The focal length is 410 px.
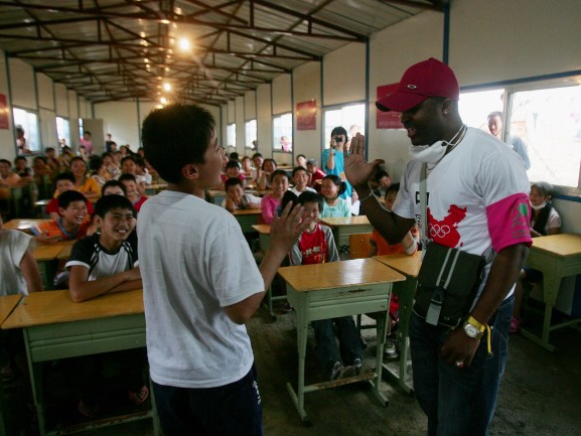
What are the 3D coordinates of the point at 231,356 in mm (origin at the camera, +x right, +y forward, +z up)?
(-153, 1052, -358)

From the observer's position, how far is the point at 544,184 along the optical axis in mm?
3623

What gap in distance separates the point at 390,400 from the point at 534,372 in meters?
1.10

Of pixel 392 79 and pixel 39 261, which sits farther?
pixel 392 79

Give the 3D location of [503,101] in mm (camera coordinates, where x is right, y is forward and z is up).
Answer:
(2164, 4137, 1184)

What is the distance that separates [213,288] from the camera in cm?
97

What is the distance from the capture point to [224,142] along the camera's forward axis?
2109 centimetres

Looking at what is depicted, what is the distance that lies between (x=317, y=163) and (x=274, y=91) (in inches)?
167

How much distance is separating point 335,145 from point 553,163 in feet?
10.2

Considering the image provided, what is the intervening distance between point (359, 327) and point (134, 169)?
4.93 m

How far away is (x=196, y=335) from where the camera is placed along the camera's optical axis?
1024 millimetres

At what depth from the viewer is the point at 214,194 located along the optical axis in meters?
5.67

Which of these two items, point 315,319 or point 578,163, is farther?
point 578,163

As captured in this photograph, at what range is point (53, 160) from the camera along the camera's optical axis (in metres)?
9.75

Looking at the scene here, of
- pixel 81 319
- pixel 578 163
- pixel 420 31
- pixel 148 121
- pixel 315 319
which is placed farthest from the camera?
pixel 420 31

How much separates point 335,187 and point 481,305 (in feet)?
11.0

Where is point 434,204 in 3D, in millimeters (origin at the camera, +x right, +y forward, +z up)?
(423, 1201, 38)

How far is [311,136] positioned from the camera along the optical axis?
9483 millimetres

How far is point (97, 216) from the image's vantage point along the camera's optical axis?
89.9 inches

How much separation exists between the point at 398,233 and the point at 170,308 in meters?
0.83

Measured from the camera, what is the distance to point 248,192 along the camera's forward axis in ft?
19.7

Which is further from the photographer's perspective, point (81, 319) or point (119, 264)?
point (119, 264)

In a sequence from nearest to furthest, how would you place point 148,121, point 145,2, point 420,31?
point 148,121
point 420,31
point 145,2
